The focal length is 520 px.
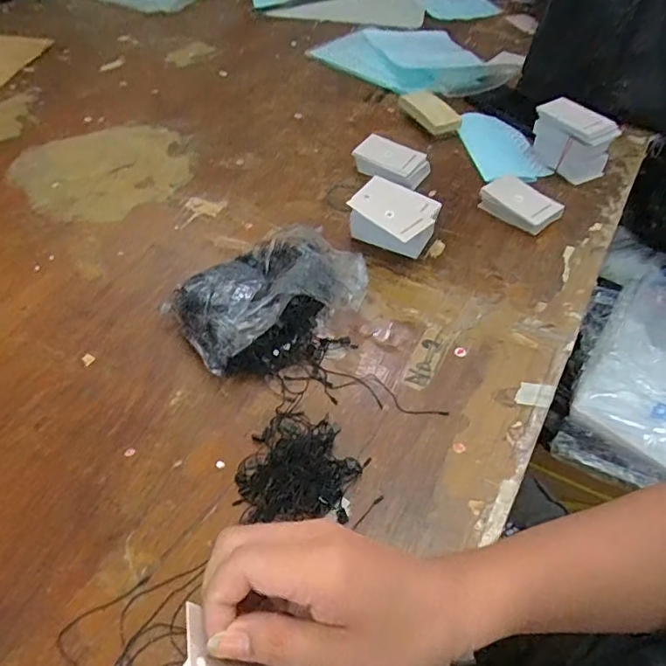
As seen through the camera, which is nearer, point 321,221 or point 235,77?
point 321,221

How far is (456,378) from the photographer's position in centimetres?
46.4

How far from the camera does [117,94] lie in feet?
2.617

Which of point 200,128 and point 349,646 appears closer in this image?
point 349,646

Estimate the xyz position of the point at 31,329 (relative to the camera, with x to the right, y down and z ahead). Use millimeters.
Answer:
(-289, -3, 498)

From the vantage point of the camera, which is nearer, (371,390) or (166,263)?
(371,390)

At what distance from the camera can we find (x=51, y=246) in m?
0.574

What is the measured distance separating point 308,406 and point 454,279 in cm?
21.8

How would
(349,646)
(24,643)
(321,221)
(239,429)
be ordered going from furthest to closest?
(321,221) → (239,429) → (24,643) → (349,646)

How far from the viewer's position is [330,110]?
77.0 cm

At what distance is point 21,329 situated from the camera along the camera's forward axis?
0.497 m

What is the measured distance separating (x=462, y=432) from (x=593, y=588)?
0.508ft

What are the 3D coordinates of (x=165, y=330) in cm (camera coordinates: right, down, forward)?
(-16.1, -0.2, 50.0)

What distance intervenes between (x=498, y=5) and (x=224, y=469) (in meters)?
1.172

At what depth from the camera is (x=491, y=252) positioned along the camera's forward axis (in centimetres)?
57.2

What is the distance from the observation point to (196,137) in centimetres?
71.8

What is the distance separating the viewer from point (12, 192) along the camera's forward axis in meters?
0.633

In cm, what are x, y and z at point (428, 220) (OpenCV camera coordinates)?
(9.7, -11.4, 52.7)

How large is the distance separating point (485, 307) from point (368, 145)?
0.267 meters

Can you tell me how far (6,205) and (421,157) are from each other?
0.507 metres

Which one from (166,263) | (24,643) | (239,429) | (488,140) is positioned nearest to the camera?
(24,643)

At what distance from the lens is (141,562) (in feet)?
1.187

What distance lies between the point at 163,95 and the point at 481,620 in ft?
2.652
